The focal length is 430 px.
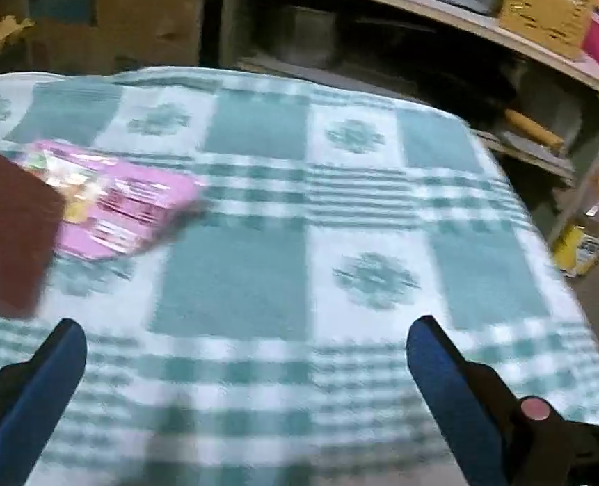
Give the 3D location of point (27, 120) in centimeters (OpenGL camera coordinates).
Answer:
(-21.7, 9.5, -28.3)

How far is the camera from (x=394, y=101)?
15.31 inches

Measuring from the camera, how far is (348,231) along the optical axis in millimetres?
267

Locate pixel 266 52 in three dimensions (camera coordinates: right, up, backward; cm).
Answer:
(-5.9, 37.0, -77.6)

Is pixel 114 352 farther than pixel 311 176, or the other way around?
pixel 311 176

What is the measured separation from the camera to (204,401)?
0.174 meters

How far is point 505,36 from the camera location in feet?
1.818

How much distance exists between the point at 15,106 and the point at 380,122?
0.320 m

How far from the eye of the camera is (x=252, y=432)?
168 mm

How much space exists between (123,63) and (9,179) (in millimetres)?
509

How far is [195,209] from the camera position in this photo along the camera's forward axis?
0.840 ft

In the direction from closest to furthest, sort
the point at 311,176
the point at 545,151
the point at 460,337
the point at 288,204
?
the point at 460,337 < the point at 288,204 < the point at 311,176 < the point at 545,151

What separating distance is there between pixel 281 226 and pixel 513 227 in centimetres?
17.8

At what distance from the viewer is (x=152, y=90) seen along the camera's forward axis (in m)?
0.325

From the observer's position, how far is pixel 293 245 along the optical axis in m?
0.251

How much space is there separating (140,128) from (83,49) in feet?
1.500

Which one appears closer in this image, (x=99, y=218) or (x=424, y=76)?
(x=99, y=218)
